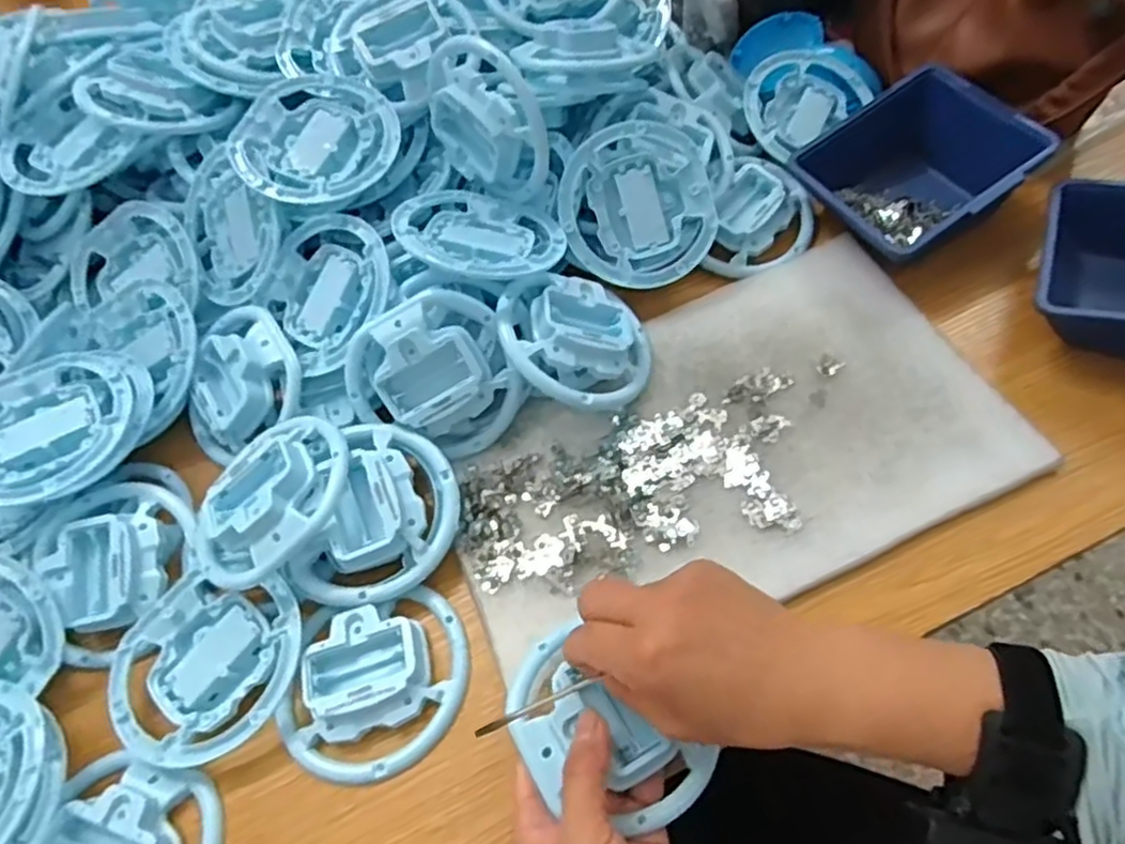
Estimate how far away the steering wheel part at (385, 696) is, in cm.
39.4
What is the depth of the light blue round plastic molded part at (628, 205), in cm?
50.0
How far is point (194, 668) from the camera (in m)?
0.392
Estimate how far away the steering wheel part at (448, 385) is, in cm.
45.2
